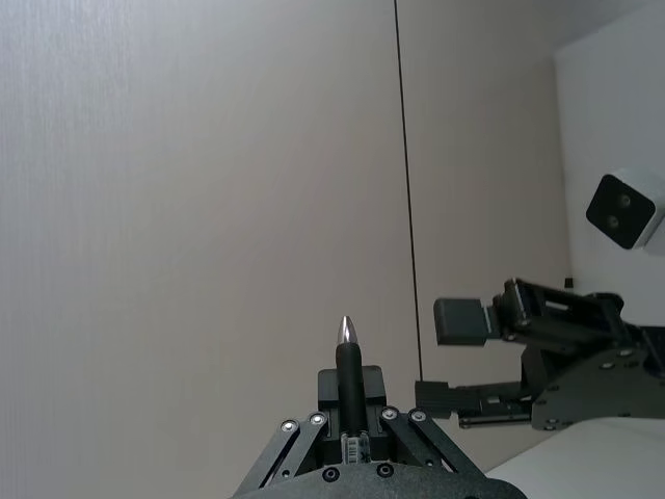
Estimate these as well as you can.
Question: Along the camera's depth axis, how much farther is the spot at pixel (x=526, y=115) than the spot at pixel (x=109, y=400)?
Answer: by 37.1 centimetres

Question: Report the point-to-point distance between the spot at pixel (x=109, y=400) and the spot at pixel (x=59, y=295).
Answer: Straight line: 9.2 centimetres.

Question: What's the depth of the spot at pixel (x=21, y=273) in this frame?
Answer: Around 29.9 centimetres.

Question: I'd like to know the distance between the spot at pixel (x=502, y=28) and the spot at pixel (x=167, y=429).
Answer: Around 73.8 centimetres.

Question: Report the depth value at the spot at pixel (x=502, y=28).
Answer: Somewhere near 67.0 centimetres.

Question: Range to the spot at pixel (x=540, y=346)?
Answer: 16.5 centimetres, roughly.

